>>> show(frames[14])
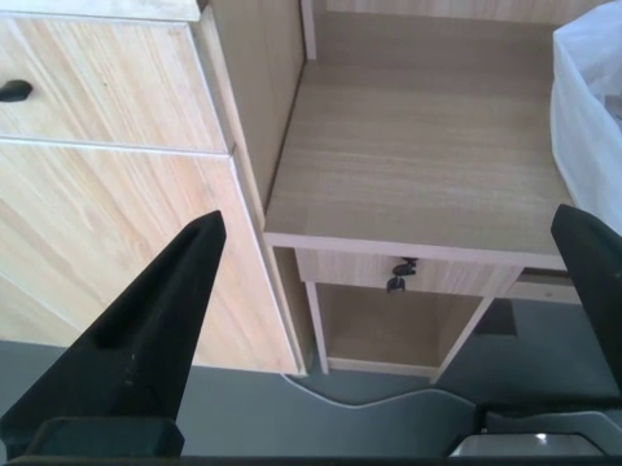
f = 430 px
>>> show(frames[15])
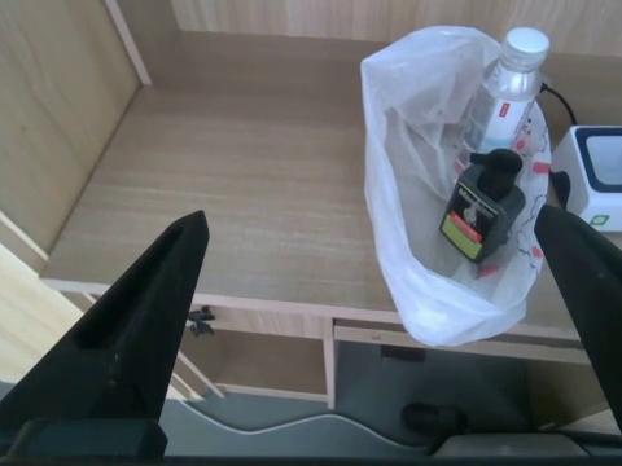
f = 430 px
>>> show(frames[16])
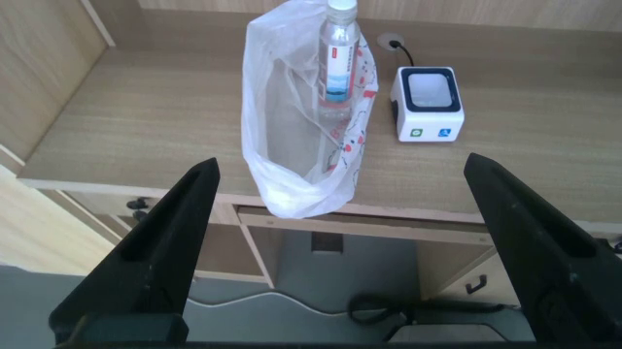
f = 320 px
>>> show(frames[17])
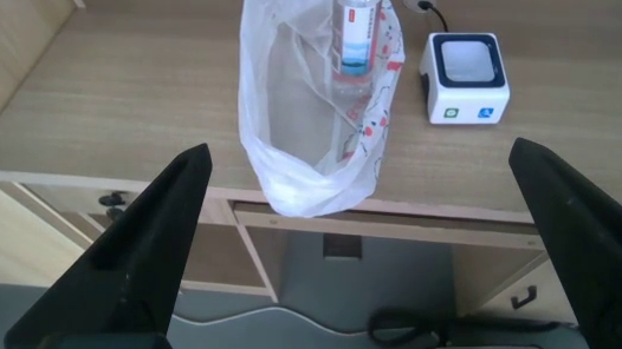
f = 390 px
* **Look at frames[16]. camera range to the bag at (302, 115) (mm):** 541
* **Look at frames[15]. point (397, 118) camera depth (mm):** 544
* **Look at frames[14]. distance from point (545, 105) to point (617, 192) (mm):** 241
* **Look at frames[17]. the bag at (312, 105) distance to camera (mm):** 531
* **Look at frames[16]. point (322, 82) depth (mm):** 487
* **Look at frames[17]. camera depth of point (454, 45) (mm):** 506
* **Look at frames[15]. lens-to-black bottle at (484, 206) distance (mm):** 398
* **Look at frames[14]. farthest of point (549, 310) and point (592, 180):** point (549, 310)
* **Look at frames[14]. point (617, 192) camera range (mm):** 399
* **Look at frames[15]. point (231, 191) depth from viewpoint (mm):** 525
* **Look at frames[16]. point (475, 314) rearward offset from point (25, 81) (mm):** 542
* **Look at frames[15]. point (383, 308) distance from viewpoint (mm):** 436
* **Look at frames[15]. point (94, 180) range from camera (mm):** 540
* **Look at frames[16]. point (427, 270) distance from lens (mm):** 1008
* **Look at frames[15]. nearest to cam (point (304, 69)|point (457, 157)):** point (457, 157)
